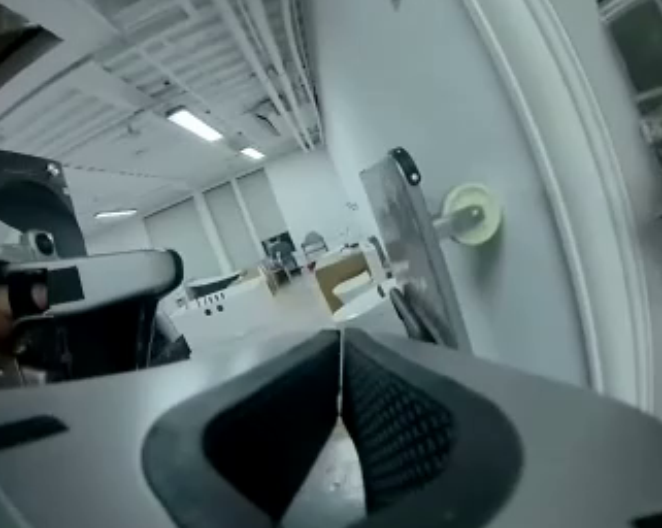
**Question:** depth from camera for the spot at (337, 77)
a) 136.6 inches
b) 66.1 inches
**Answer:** b

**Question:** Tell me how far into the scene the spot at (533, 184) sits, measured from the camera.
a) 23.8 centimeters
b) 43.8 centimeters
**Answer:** b

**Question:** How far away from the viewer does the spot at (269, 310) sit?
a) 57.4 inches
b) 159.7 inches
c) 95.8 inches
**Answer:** b

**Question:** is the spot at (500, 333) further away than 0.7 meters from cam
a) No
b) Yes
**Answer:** b

